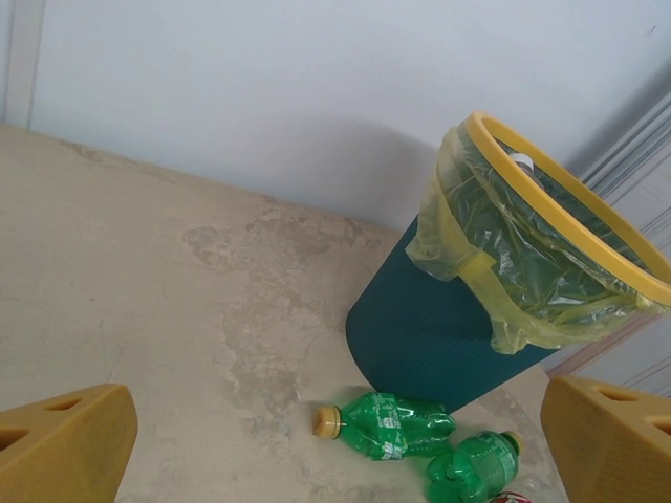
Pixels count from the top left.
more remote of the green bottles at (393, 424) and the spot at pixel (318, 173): the spot at pixel (318, 173)
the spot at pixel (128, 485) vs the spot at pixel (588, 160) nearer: the spot at pixel (128, 485)
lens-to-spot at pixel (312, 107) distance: 63.2 cm
